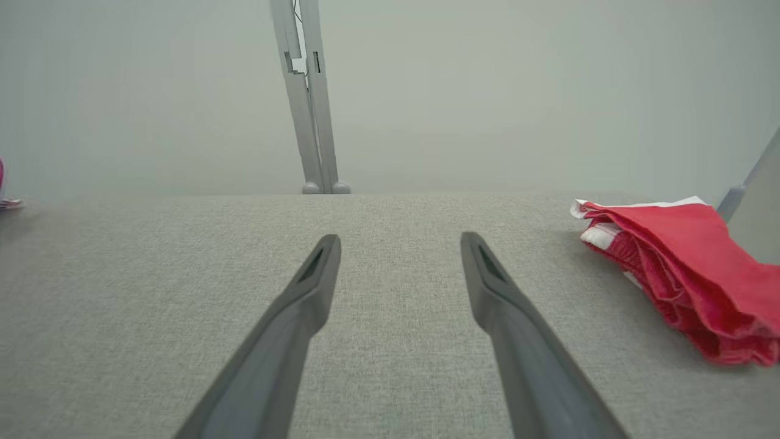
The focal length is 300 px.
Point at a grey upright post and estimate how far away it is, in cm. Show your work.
Location: (302, 103)
Edges: (289, 100), (328, 93)
Size in pixels = √((328 − 289)² + (100 − 93)²) = 40 px
Actual size ≈ 8.0 cm
Distance = focal length × actual size ÷ size in pixels = 300 × 8.0 ÷ 40 = 60.0 cm
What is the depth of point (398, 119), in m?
0.613
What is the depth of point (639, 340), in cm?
19.9
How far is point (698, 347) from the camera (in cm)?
18.7
